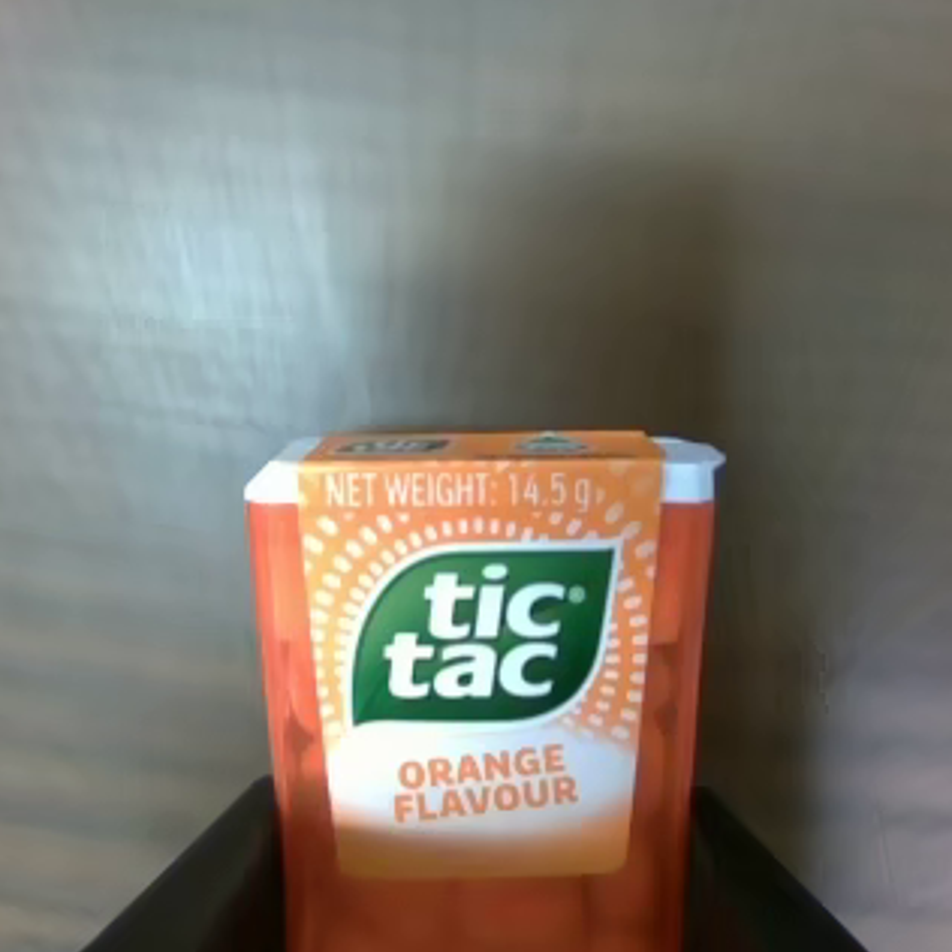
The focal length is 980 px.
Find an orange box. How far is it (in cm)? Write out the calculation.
Pixel: (480, 561)
Opposite edges: (272, 730), (694, 730)
Size in pixels = 694 - 272 = 422 px
Physical size ≈ 3.4 cm
Depth = focal length × physical size / size in pixels = 980 × 3.4 / 422 = 7.9 cm
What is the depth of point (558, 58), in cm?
9.3
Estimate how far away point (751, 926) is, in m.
0.07
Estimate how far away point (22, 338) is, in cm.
9.8
